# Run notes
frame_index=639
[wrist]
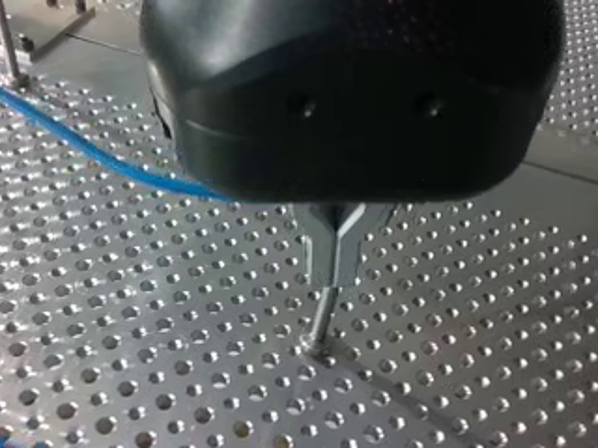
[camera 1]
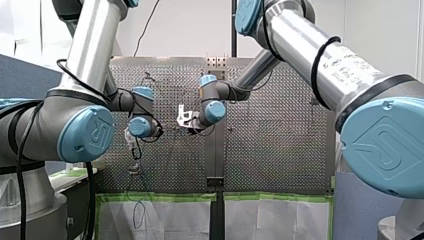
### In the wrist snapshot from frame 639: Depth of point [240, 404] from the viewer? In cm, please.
27.5 cm

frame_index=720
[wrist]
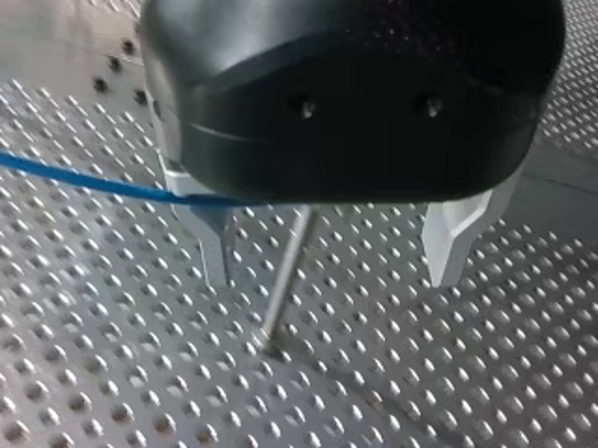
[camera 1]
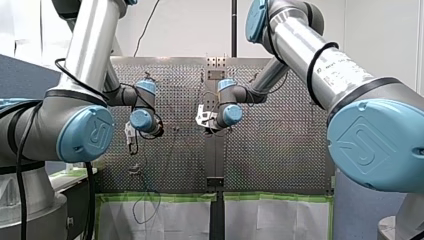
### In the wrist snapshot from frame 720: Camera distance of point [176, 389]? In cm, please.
27.6 cm

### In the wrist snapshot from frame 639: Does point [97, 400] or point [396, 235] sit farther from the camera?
point [396, 235]

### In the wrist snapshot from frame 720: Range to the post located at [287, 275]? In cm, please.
26.6 cm

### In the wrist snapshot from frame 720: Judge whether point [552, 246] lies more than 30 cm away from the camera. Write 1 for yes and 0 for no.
1

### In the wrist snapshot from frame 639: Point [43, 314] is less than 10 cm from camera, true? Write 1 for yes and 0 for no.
0

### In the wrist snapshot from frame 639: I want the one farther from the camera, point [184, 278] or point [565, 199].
point [565, 199]

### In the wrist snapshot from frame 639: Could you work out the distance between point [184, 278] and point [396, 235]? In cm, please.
14.1 cm

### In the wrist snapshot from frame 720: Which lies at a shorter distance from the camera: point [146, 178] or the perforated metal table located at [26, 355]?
the perforated metal table located at [26, 355]

